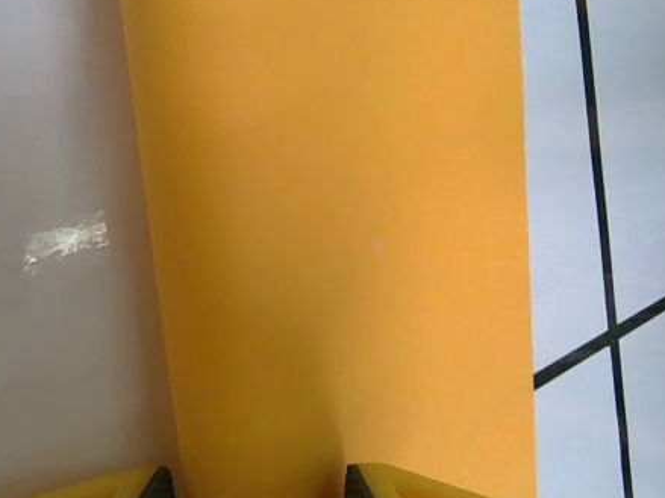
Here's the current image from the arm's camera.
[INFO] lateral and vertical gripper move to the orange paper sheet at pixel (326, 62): 1 cm right; 6 cm up
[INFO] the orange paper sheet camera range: 10 cm
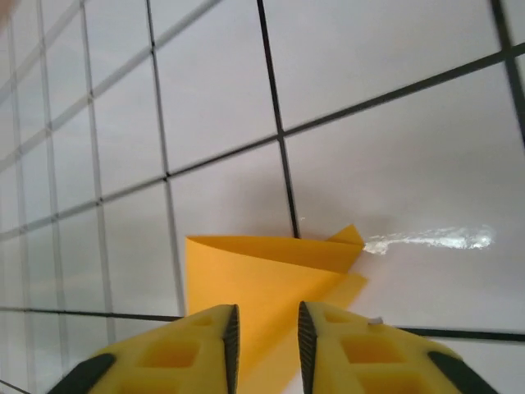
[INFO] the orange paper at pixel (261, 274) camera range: 14 cm
